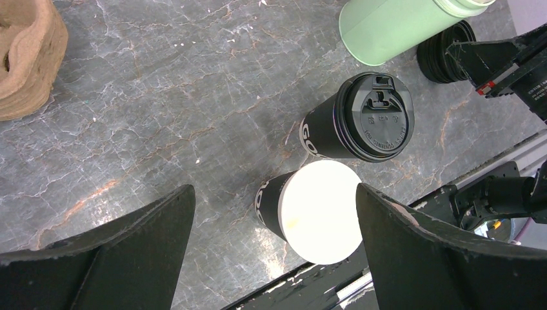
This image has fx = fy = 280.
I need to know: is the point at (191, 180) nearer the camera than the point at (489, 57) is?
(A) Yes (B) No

A

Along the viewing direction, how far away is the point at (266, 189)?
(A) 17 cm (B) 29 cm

B

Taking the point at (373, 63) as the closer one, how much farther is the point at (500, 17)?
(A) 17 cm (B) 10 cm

A

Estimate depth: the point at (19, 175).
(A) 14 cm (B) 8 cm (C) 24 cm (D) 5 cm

C

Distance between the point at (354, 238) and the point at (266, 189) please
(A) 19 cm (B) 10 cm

B

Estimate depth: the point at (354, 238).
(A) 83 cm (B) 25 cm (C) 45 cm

B

